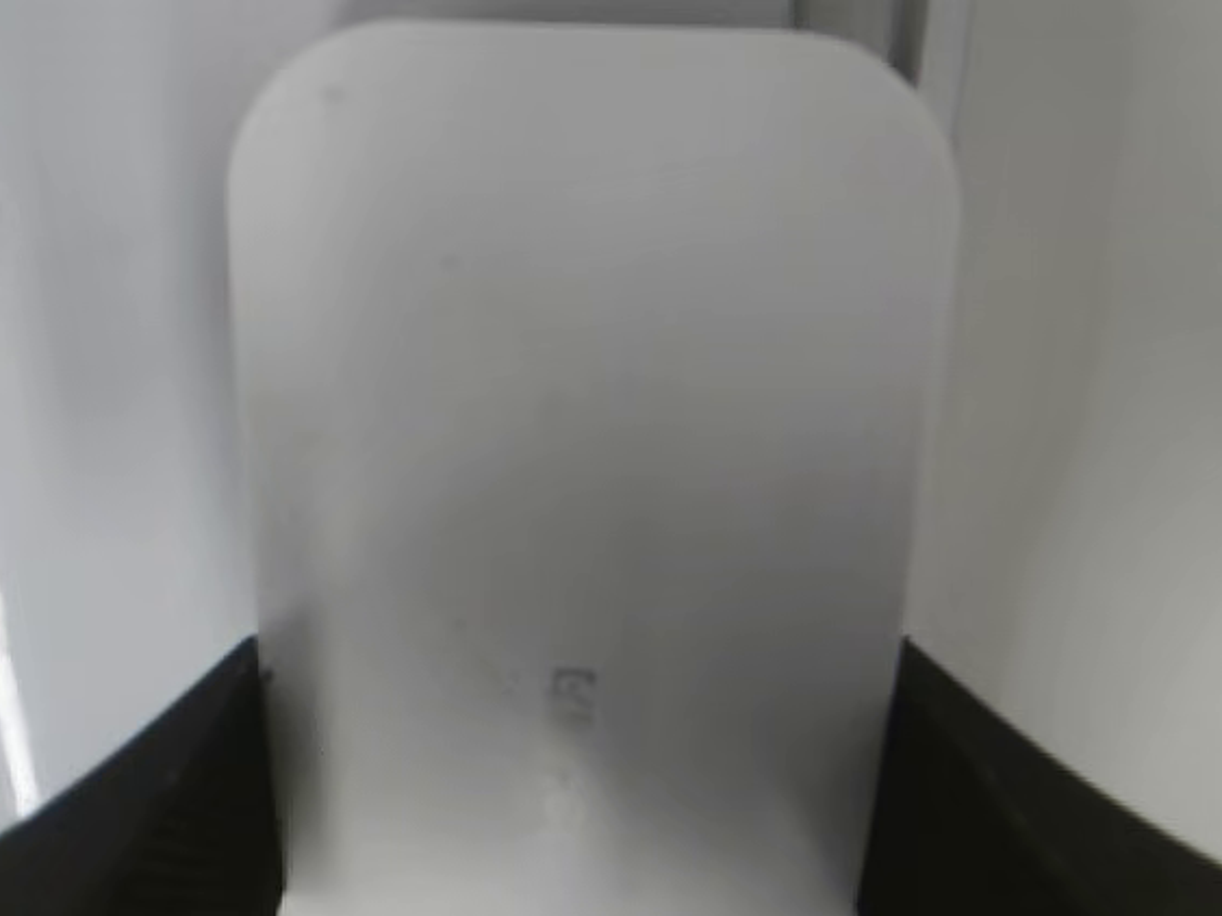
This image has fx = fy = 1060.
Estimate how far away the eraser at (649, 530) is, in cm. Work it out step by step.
Physical size ≈ 5.9 cm
Endpoints: (257, 530), (910, 530)
Apparent size = 910 - 257 = 653 px
Distance = focal length * physical size / apparent size = 1060 * 5.9 / 653 = 9.6 cm
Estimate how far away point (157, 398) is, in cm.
14.0
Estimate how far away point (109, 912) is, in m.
0.07
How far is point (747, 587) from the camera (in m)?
0.10
